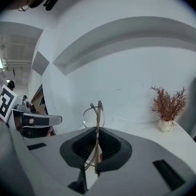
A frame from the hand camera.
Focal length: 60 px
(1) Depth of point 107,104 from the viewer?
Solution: 46.4 cm
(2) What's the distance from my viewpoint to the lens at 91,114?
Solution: 55.7 cm
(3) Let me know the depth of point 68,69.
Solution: 59.0 cm
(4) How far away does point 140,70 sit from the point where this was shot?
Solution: 31.6 cm
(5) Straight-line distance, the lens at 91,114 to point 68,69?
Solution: 57.2 cm
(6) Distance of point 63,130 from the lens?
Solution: 54.5 cm
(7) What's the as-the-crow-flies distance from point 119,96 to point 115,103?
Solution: 5.7 cm
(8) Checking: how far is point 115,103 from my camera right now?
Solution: 43.4 cm
